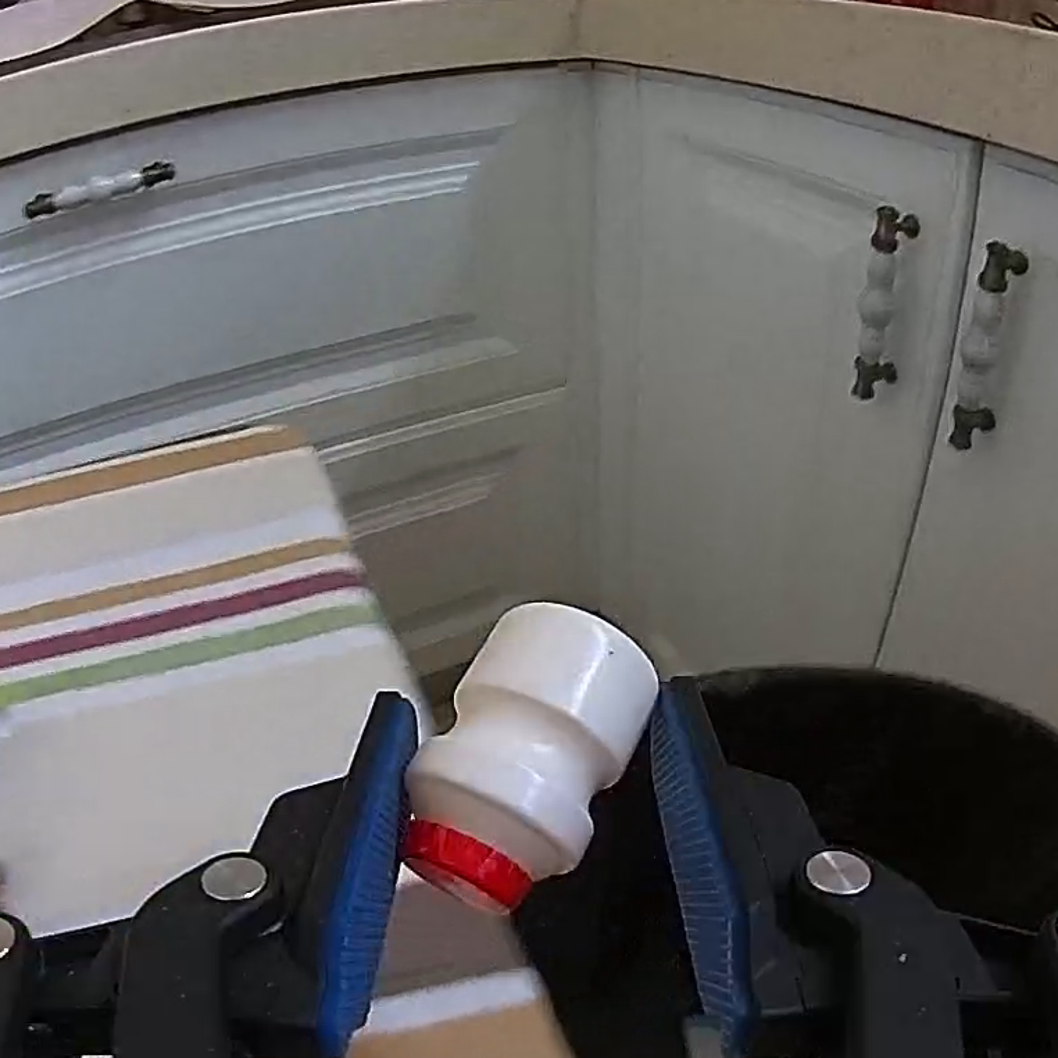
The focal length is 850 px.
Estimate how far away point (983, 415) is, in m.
0.42
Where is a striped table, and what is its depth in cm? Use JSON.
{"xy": [189, 628], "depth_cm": 26.2}
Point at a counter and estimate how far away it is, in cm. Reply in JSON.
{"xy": [272, 45], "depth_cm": 53.9}
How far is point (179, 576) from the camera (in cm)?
28.5
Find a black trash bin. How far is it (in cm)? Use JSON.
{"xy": [1050, 822], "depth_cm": 28.6}
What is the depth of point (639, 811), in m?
0.33
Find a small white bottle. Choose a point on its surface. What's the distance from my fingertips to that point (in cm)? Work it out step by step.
Where the fingertips would meet: pixel (532, 725), depth ≈ 13.1 cm
Small white bottle: pixel (539, 749), depth ≈ 10.3 cm
Forward = object depth - fingertip depth = 10.3 - 13.1 = -2.8 cm
Right of the fingertips ≈ 0.1 cm
Down from the fingertips ≈ -0.4 cm
Straight-line distance = √(forward² + right² + down²) = √((-2.8)² + 0.1² + (-0.4)²) = 2.8 cm
